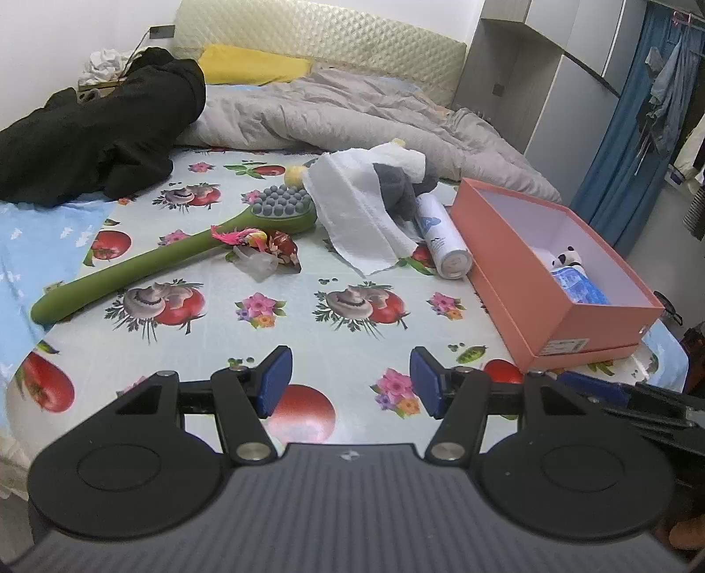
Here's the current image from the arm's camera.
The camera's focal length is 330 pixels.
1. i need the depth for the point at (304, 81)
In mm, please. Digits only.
1181
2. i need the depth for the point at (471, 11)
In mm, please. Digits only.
1606
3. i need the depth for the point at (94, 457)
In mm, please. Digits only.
44
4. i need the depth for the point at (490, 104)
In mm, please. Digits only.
2054
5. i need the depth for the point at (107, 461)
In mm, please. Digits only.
44
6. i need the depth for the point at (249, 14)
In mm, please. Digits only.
1418
